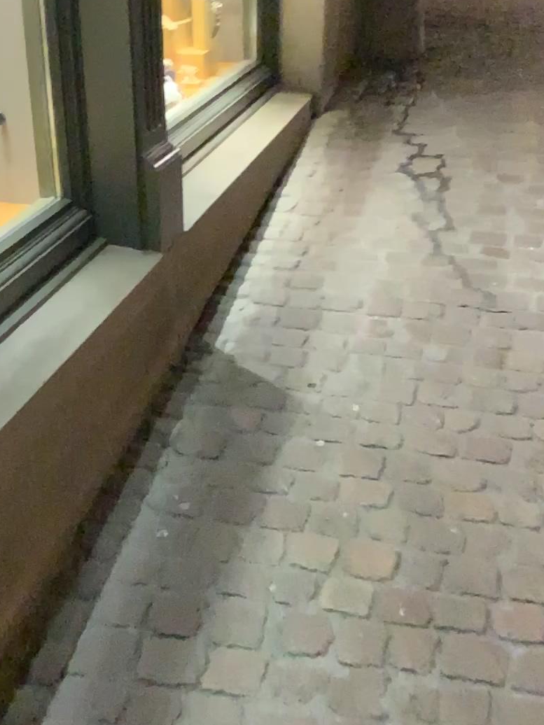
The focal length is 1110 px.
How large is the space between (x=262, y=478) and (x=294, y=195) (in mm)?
1527

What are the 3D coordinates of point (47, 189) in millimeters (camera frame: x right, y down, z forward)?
(-472, -360, 2401)

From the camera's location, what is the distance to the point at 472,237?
128 inches

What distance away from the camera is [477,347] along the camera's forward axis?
266cm

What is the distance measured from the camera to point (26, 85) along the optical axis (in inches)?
93.8

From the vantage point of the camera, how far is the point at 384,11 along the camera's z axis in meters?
4.83

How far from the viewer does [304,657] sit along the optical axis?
5.70ft

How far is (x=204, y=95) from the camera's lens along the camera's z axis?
139 inches

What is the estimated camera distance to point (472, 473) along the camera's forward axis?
2181 mm

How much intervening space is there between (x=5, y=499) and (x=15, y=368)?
24 centimetres

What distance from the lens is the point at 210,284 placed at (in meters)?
2.84

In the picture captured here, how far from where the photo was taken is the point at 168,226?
2.51 metres

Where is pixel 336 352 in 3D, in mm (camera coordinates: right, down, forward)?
(152, -22, 2637)

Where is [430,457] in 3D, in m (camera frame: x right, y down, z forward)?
(0.32, 0.19, 2.23)
